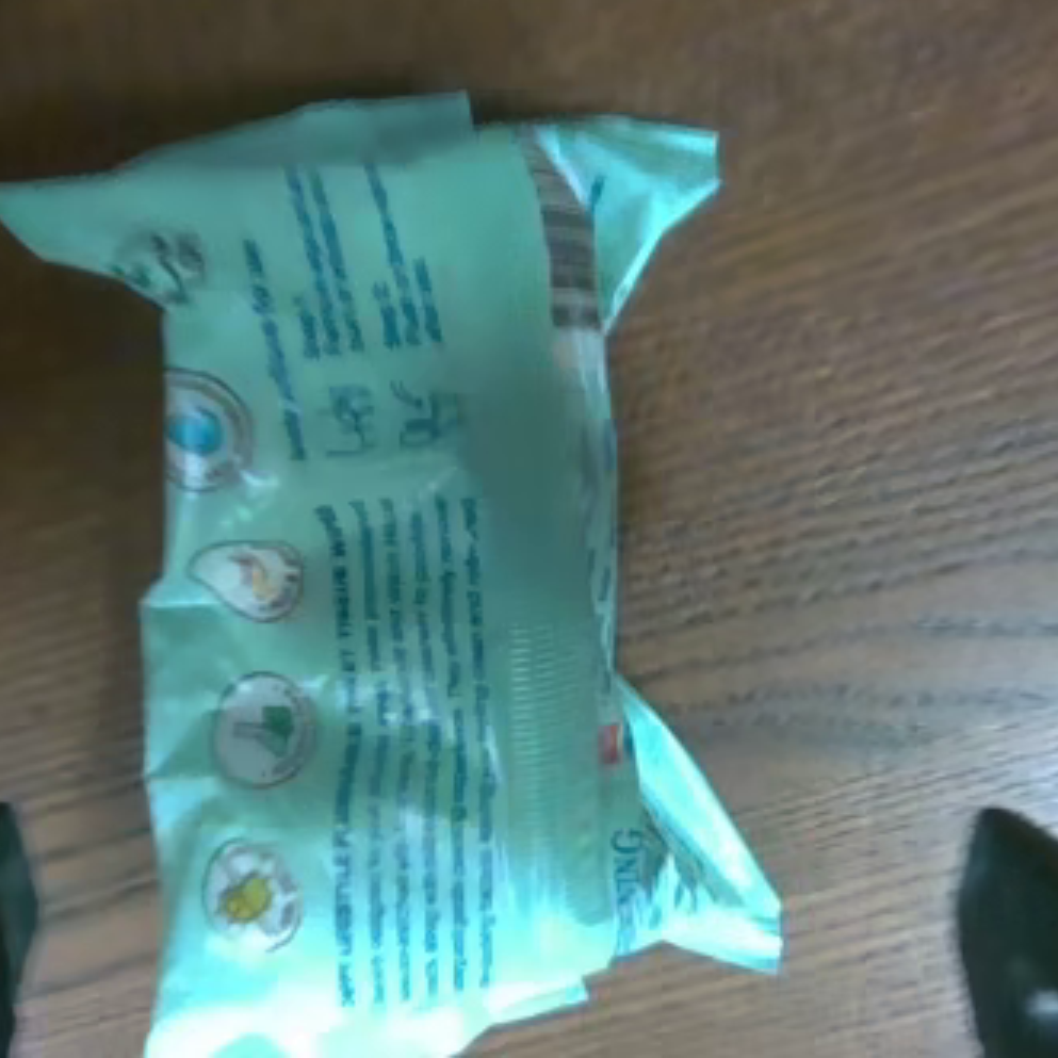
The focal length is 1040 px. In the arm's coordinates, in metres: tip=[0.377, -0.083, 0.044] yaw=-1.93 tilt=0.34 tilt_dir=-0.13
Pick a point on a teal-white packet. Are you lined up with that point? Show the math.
Teal-white packet: at (449, 832)
Going straight down, the gripper lands at: (509, 793)
Error right in the picture: about -0.007 m
Error up in the picture: about -0.005 m
Picture right, in the arm's axes = (cos(yaw), sin(yaw)) = (cos(-1.93), sin(-1.93)) = (-0.352, -0.936)
Picture up, in the arm's axes = (-sin(yaw), cos(yaw)) = (0.936, -0.352)
Move = error right * picture right + error up * picture up = -0.007 * (-0.352, -0.936) + (-0.005) * (0.936, -0.352) = (-0.002, 0.008) m
New position = tip + move = (0.377, -0.083) + (-0.002, 0.008) = (0.375, -0.075) m
Length of the move = sqrt((-0.002)^2 + 0.008^2) = 0.008 m
Lined up (within 0.02 m)? 0.008 < 0.02, so yes
